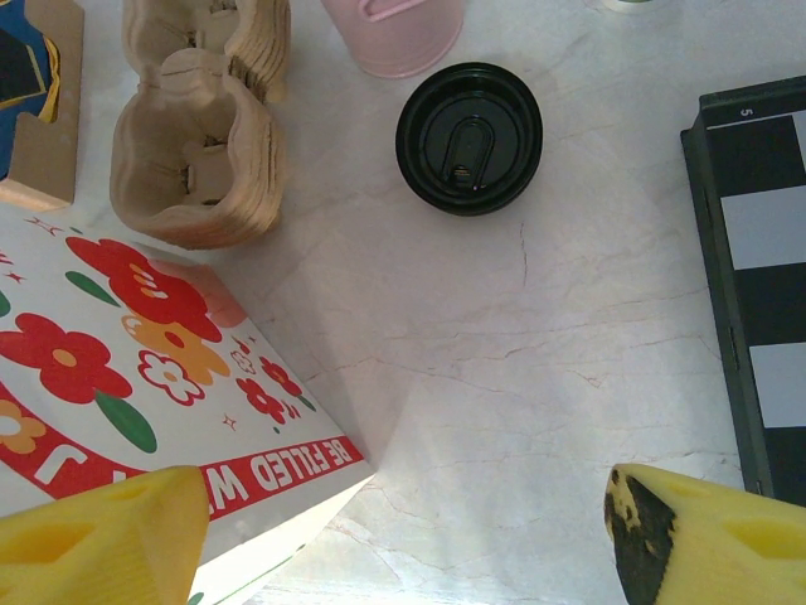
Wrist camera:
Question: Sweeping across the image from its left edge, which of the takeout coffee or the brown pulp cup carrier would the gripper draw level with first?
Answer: the brown pulp cup carrier

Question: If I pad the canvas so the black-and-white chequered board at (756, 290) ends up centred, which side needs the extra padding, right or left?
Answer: right

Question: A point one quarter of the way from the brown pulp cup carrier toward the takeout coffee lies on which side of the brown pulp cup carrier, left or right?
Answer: right

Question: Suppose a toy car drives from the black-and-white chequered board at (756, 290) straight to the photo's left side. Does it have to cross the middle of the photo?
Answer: yes

